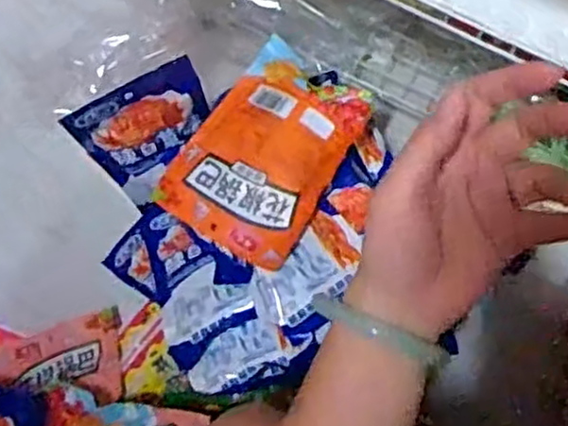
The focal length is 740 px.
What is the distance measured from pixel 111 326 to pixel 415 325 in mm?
590

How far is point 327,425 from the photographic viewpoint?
1.259ft

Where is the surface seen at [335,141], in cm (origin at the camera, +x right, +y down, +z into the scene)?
(5.4, -7.5, 76.5)

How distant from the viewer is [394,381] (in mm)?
379

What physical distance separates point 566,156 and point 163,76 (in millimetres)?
485

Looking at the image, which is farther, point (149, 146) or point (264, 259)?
point (149, 146)

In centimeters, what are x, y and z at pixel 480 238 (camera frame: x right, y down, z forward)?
(10.2, 1.3, 38.0)

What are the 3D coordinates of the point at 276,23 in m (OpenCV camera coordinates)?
(-0.008, -0.201, 0.771)

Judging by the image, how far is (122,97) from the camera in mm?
753

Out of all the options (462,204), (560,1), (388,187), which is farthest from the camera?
(560,1)

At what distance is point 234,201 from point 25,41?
0.454 m

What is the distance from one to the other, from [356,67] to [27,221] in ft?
1.565

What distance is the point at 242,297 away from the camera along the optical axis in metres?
0.769

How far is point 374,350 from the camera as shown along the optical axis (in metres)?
0.376

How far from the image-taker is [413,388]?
1.249 feet

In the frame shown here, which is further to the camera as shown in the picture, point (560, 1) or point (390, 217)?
point (560, 1)

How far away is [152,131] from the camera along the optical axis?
2.613ft

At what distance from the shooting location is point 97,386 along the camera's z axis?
850 mm

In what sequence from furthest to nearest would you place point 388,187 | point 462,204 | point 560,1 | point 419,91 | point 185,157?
point 419,91
point 185,157
point 560,1
point 462,204
point 388,187

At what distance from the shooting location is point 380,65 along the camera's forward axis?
935mm

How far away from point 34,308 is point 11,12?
1.307 feet

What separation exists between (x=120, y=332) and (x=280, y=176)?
29.2 centimetres

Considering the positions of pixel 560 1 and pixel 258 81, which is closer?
pixel 560 1
